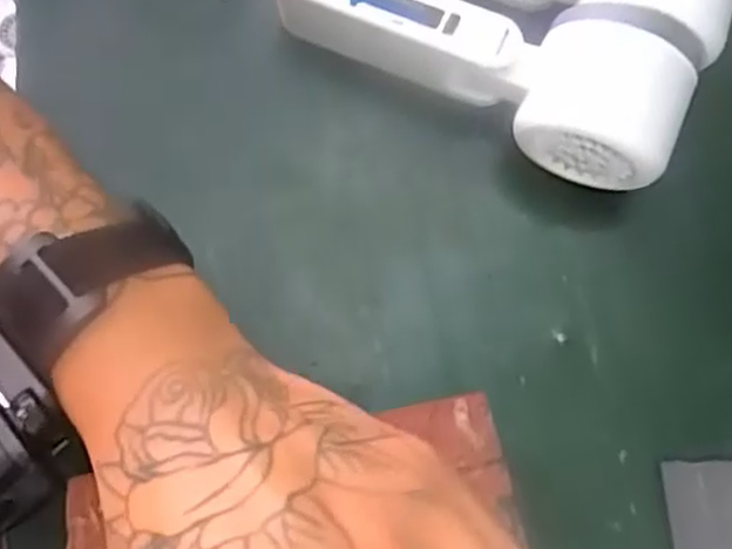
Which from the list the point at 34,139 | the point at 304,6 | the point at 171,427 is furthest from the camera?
the point at 304,6

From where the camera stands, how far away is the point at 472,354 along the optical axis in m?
0.33

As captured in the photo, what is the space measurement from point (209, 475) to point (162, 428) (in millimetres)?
21

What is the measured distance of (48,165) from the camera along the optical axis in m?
0.27

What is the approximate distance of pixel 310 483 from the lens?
218 millimetres

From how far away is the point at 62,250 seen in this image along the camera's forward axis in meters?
0.25

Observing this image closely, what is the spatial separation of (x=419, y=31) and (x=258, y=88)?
78 millimetres

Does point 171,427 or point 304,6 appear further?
point 304,6

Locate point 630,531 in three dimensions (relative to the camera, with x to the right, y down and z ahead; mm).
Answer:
(93, 90, 315)

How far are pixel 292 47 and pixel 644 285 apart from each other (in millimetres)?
174

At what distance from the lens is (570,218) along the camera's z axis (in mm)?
341

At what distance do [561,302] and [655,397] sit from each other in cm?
4.8

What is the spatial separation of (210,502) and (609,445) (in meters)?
0.17

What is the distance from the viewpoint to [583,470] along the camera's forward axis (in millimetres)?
322

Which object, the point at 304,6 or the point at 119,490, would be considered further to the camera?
the point at 304,6

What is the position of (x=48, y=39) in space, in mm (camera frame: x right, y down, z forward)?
(-136, -101, 338)

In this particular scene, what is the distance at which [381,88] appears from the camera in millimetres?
342

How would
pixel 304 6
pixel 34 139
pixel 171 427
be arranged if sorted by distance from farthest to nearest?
1. pixel 304 6
2. pixel 34 139
3. pixel 171 427

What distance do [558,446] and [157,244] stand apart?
0.17m

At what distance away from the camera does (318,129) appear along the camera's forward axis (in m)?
0.34

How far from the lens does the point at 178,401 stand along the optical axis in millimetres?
236

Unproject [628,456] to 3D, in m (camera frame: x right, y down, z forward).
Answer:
(0.096, 0.066, 0.323)

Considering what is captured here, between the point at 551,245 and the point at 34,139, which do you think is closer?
the point at 34,139
